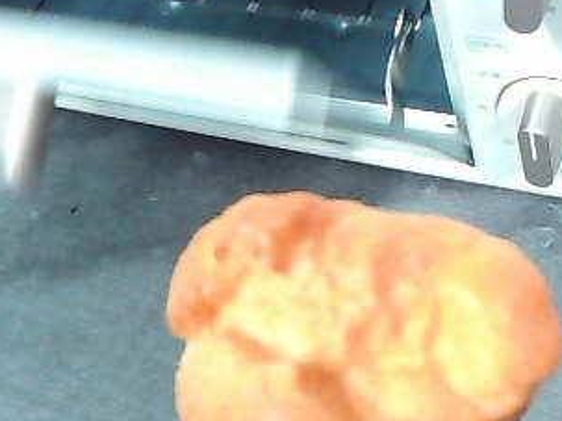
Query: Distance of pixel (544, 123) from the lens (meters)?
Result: Pixel (544, 123) sits about 0.263 m away.
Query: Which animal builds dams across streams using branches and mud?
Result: Beavers build dams from branches and mud.
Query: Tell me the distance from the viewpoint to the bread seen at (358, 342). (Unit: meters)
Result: It's about 0.092 m away.
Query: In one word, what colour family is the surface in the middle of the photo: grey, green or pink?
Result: Grey
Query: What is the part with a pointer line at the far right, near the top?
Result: A control knob
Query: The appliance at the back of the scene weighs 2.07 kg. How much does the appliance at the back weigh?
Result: 2.07 kg
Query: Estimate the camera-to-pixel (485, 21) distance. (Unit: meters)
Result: Its depth is about 0.254 m.
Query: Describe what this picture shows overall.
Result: A lumpy orange and yellow item sits in the foreground on a dark surface. Behind it is part of a light-coloured appliance with control knobs, and a blurry pale shape extends in from the left.
